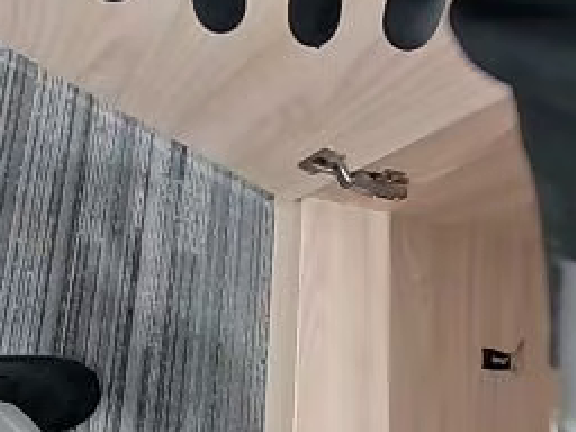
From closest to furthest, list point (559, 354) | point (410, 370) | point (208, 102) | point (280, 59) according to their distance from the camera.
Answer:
point (559, 354) → point (280, 59) → point (208, 102) → point (410, 370)

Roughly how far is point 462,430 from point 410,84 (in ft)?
1.343

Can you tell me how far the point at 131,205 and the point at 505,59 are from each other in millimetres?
641

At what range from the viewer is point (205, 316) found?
0.693 metres

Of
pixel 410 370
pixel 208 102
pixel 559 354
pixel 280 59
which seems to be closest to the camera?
pixel 559 354

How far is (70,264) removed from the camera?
0.641 m

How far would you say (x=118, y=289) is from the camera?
2.154 feet

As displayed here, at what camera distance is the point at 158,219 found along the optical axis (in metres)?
0.689

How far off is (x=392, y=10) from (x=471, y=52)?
11.1 cm

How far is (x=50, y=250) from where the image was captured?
63.5cm

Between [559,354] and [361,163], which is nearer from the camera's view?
[559,354]

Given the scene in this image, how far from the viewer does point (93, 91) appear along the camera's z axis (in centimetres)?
64.5

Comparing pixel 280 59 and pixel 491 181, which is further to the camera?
pixel 491 181

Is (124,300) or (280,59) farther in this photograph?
(124,300)

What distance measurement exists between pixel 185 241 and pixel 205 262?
0.095ft

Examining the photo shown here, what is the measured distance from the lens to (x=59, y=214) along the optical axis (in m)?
0.644

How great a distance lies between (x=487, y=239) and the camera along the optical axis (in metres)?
0.788

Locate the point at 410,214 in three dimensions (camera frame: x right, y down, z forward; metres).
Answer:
(0.128, -0.002, 0.737)

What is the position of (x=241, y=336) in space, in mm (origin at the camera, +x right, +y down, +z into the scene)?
(-46, 120, 706)

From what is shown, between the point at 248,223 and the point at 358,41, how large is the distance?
0.329 meters

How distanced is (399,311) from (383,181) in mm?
158

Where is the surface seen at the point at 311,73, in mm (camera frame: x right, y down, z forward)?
(17, -100, 489)

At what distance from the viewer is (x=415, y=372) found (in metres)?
0.707
